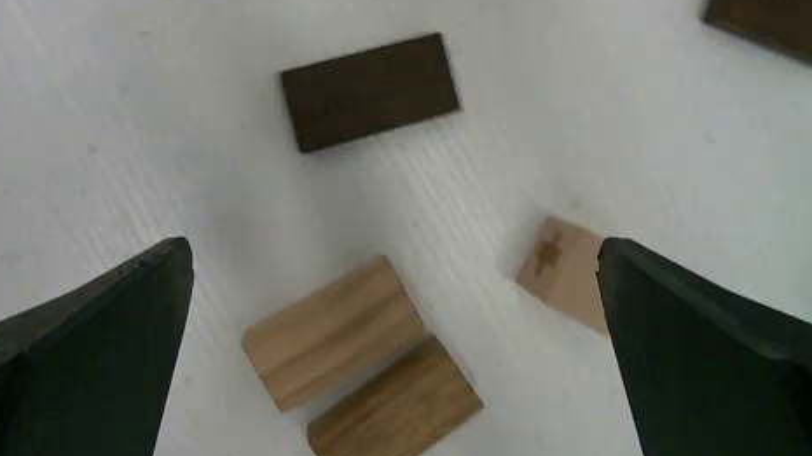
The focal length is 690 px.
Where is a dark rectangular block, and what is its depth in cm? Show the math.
Position in the image: (369, 91)
Edges: (288, 114), (451, 70)
Size in pixels = √((451 − 288)² + (114 − 70)²) = 169 px
Actual size ≈ 5.9 cm
Depth = focal length × actual size / size in pixels = 690 × 5.9 / 169 = 24.1 cm
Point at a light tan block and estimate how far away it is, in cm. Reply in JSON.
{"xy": [334, 332], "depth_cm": 23.9}
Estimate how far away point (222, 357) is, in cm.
24.7
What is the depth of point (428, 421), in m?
0.246
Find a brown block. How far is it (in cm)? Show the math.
Position in the image: (397, 418)
Edges: (366, 383), (419, 455)
Size in pixels = √((419 − 366)² + (455 − 383)²) = 89 px
Actual size ≈ 3.2 cm
Depth = focal length × actual size / size in pixels = 690 × 3.2 / 89 = 24.8 cm
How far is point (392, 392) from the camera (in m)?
0.244
